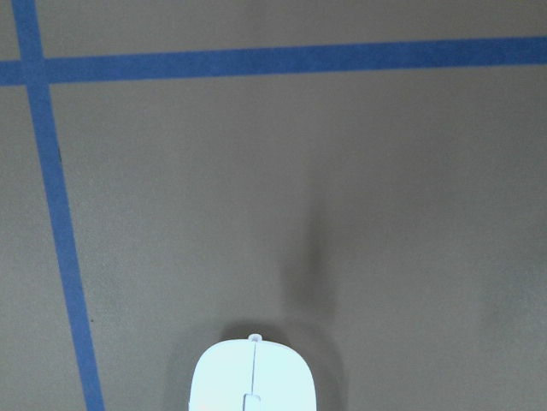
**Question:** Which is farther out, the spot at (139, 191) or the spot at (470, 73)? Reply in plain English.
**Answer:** As for the spot at (139, 191) and the spot at (470, 73), the farther away is the spot at (139, 191).

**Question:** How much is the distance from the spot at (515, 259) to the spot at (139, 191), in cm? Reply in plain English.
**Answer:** The straight-line distance between the spot at (515, 259) and the spot at (139, 191) is 17.2 centimetres.

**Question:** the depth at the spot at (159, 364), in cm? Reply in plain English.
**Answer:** The range from the camera to the spot at (159, 364) is 20.6 centimetres.

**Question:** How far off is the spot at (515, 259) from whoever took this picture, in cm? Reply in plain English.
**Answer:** From the lens, the spot at (515, 259) is about 17.6 centimetres away.

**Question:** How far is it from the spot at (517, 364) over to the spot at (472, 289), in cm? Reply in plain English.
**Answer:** As the crow flies, the spot at (517, 364) to the spot at (472, 289) is 4.6 centimetres.

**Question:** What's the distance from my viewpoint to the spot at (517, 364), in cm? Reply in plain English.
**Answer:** The range from the camera to the spot at (517, 364) is 18.9 centimetres.

